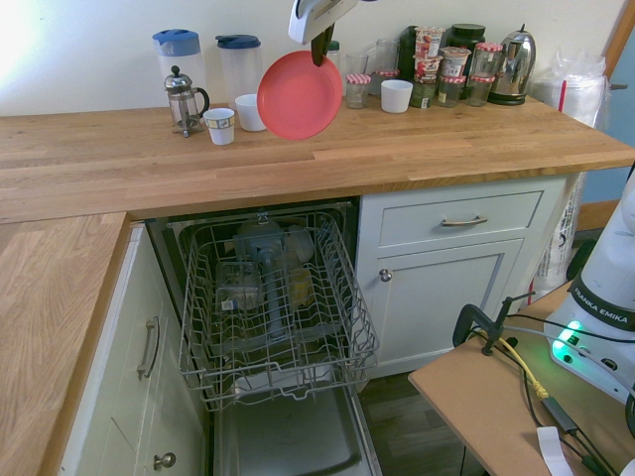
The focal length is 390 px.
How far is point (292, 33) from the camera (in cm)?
69.7
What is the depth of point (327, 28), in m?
0.763
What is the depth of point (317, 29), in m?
0.711
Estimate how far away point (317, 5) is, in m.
0.662
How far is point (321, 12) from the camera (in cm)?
69.6
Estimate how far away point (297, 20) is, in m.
0.674
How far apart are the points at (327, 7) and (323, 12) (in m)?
0.013
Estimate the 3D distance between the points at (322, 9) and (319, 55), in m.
0.121
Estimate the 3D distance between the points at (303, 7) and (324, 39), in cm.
13.2
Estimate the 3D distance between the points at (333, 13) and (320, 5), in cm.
6.7
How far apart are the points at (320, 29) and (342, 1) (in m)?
0.072
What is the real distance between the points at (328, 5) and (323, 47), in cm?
9.9
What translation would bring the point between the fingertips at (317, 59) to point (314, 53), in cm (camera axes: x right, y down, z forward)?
-0.8, -0.4, -2.2
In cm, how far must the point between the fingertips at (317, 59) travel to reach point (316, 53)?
2.7
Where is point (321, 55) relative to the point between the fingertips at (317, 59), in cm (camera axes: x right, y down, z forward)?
0.8, 0.2, -2.7
